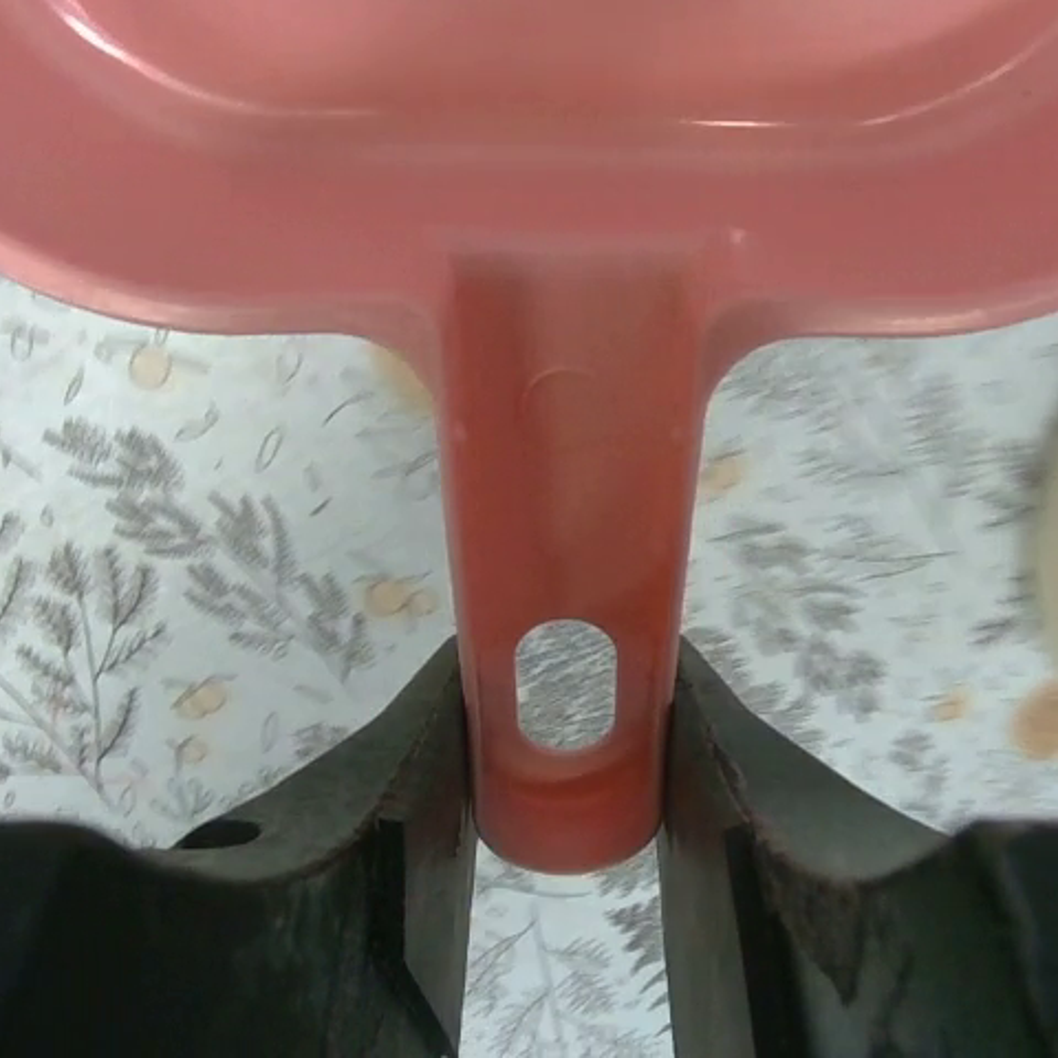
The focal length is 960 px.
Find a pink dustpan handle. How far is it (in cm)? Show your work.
Location: (574, 391)
Edges: (452, 562), (684, 562)
Span in the image = 684 - 452 = 232 px
Actual span ≈ 2.4 cm
Depth = focal length * actual span / span in the image = 960 * 2.4 / 232 = 9.9 cm
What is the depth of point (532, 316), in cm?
8.8
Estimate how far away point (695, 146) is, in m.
0.092
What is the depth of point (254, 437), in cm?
24.8
